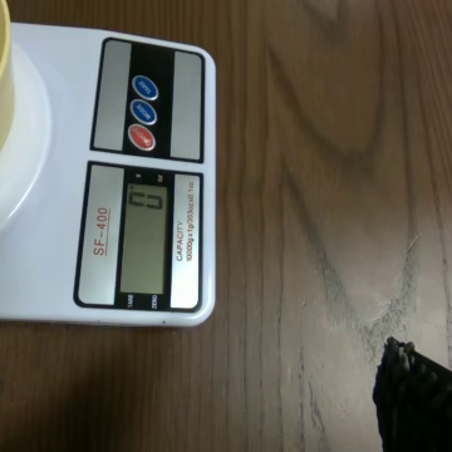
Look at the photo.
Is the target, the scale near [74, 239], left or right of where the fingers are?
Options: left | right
left

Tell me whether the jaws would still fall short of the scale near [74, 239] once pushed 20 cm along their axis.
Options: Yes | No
No

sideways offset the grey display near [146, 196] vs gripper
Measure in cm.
Left by 2.0 cm.

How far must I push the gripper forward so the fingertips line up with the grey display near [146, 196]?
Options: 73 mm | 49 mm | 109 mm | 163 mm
109 mm

